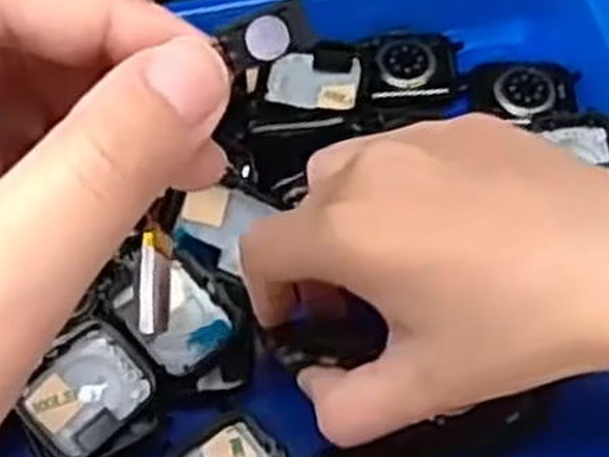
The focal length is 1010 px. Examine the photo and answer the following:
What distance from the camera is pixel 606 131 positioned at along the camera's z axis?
0.399 metres

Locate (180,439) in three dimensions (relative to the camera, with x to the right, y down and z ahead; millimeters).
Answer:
(-42, 72, 337)

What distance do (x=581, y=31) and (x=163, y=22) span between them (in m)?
0.299

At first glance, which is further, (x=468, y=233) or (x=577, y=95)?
(x=577, y=95)

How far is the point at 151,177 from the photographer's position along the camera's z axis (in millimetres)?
151

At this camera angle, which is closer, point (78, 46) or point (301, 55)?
point (78, 46)

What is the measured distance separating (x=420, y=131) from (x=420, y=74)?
126mm

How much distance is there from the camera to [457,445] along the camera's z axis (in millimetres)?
344

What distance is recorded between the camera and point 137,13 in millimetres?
161

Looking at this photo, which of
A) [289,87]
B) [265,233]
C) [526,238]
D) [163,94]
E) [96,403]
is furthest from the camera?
[289,87]

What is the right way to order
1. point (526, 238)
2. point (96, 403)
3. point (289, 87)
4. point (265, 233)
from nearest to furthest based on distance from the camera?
point (526, 238), point (265, 233), point (96, 403), point (289, 87)

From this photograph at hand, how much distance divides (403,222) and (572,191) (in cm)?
4.8

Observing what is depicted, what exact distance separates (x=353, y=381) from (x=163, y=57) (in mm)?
158

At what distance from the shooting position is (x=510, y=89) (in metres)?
0.408

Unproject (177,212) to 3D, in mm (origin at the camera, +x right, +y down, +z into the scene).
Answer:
(-46, -6, 366)

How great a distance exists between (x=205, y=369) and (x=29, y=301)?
0.704 feet

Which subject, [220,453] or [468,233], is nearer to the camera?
[468,233]

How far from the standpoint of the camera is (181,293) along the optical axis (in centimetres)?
35.9

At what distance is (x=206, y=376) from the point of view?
1.147ft

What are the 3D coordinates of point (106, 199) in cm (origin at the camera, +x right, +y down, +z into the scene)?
(-2.8, -0.4, 14.5)

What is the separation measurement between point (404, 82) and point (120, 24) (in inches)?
10.31

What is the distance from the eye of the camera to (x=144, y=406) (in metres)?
0.332

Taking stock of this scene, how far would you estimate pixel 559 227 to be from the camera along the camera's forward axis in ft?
0.881
